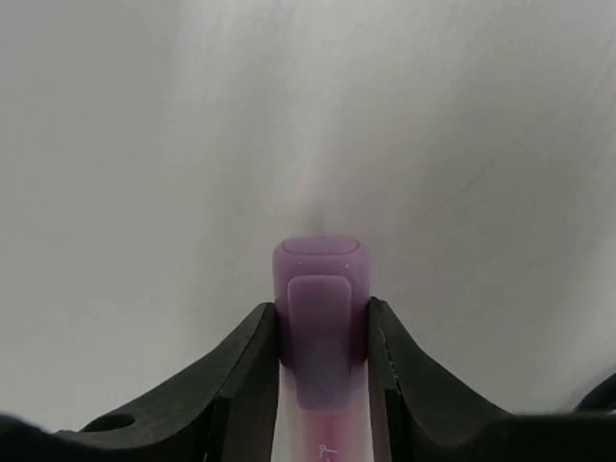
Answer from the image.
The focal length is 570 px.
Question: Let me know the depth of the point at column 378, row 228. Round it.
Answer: 17 centimetres

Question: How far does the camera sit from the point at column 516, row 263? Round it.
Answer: 16 centimetres

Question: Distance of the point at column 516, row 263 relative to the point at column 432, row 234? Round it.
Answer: 3 centimetres

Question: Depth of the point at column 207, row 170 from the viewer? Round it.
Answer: 17 centimetres

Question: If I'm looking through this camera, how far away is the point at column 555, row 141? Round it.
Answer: 15 centimetres

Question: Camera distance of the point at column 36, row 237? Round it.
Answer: 19 centimetres

